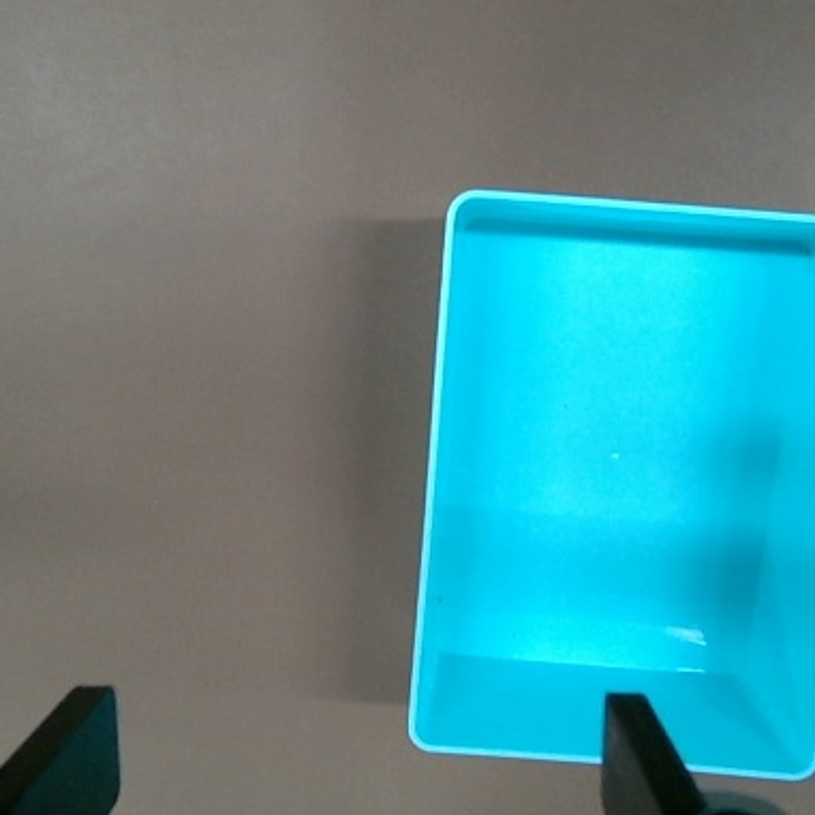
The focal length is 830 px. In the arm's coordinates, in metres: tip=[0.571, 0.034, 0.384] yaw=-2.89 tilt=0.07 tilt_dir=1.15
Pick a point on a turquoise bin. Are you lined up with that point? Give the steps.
Turquoise bin: at (666, 375)
Spot straight below the gripper: (426, 395)
Error right in the picture ≈ 0.156 m
Error up in the picture ≈ 0.011 m
Picture right, in the arm's axes = (cos(yaw), sin(yaw)) = (cos(-2.89), sin(-2.89)) = (-0.969, -0.249)
Picture up, in the arm's axes = (-sin(yaw), cos(yaw)) = (0.249, -0.969)
Move = error right * picture right + error up * picture up = 0.156 * (-0.969, -0.249) + 0.011 * (0.249, -0.969) = (-0.148, -0.050) m
Target = tip + move = (0.571, 0.034) + (-0.148, -0.050) = (0.423, -0.016) m
Distance to move = sqrt((-0.148)^2 + (-0.050)^2) = 0.156 m
Lined up (within 0.02 m)? 0.156 >= 0.02, so no
